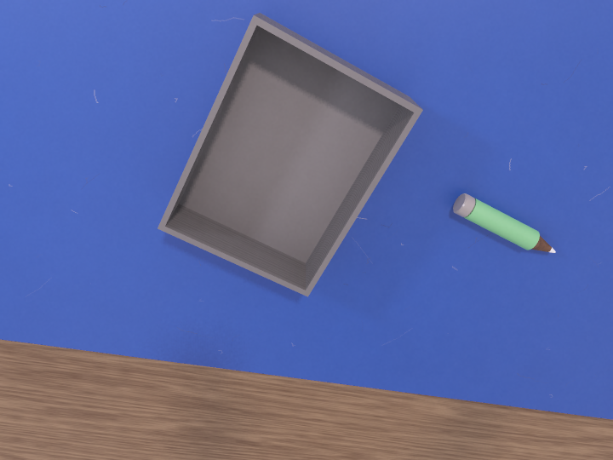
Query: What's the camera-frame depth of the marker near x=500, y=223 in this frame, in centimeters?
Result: Roughly 40.2 centimeters.
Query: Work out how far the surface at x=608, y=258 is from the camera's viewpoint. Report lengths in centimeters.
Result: Roughly 43.4 centimeters from the viewpoint.
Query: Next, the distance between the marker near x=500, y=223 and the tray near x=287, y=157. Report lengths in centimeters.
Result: Somewhere around 17.2 centimeters.
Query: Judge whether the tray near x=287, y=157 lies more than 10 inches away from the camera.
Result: Yep
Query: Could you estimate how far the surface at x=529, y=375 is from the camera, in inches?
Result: It's about 19.1 inches away.
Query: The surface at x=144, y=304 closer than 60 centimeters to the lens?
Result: Yep
